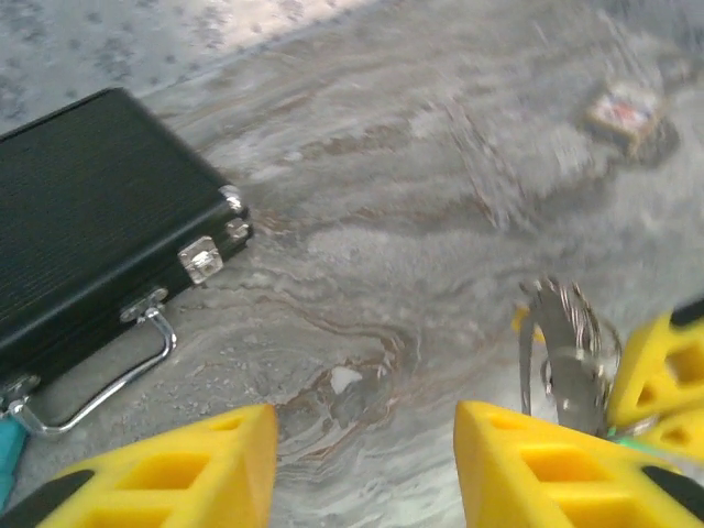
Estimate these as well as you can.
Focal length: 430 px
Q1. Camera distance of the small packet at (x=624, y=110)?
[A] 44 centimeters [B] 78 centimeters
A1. [A] 44 centimeters

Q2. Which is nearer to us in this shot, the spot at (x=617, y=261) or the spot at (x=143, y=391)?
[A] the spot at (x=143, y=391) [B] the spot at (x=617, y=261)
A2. [A] the spot at (x=143, y=391)

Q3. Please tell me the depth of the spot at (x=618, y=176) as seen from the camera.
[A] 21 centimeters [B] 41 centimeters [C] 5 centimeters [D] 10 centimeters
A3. [B] 41 centimeters

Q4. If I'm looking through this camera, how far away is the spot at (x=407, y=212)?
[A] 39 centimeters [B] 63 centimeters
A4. [A] 39 centimeters

